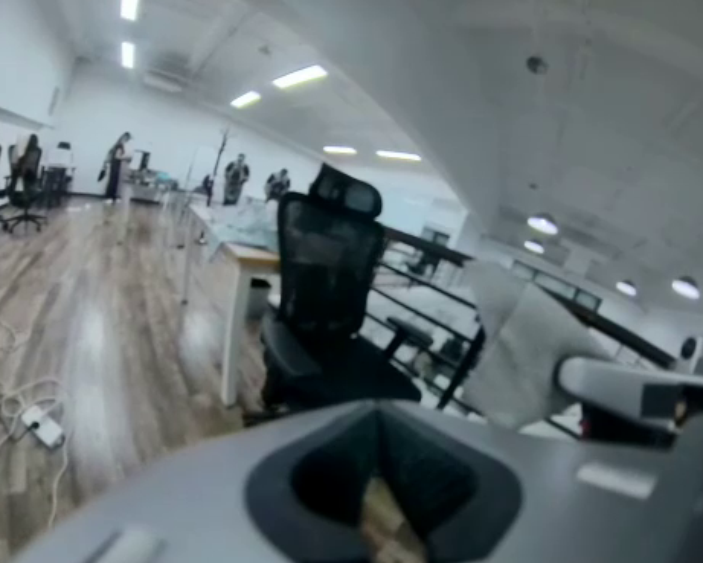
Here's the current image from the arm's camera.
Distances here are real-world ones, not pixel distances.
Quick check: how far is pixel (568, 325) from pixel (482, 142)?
4.02 metres

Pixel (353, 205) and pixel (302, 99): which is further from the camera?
Pixel (302, 99)

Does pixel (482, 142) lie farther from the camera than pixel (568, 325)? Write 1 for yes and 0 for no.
1

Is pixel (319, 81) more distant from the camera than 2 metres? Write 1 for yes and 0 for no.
1

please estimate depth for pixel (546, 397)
0.10 metres

